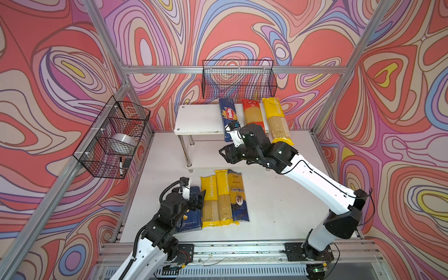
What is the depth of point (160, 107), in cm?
111.3
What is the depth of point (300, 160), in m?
0.429
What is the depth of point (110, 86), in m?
0.841
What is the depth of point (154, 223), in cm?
57.4
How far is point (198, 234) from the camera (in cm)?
80.6
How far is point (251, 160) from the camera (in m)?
0.564
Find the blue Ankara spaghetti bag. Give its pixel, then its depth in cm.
(239, 212), 83.9 cm
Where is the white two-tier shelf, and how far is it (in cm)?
(192, 120), 78.8 cm
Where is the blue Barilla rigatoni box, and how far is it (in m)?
(191, 219), 0.777 m
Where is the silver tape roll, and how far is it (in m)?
(128, 139), 0.750 m
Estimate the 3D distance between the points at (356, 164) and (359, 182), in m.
0.090
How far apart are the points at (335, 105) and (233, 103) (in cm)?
67.9
